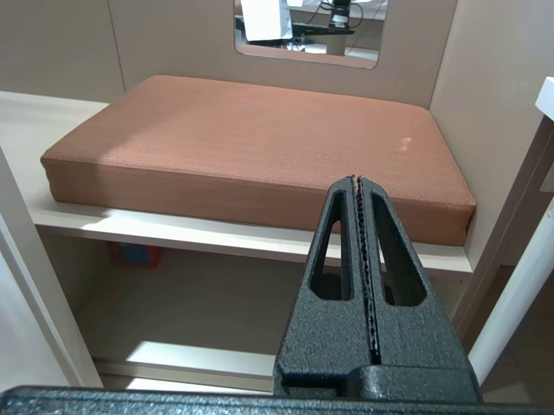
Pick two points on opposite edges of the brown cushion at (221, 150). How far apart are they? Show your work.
Physical span ≈ 64.8 cm
Opposite edges: (69, 133), (462, 178)
Span in the image = √((462 - 69)² + (178 - 133)²) = 396 px
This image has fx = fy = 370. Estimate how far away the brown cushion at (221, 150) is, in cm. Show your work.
Distance = focal length · physical span / span in the image = 370 · 64.8 / 396 = 60.5 cm
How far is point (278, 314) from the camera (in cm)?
86.2
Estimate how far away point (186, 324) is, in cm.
81.7
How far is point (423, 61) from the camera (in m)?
0.847
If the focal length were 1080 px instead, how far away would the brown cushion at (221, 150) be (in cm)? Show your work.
Distance = focal length · physical span / span in the image = 1080 · 64.8 / 396 = 176.7 cm
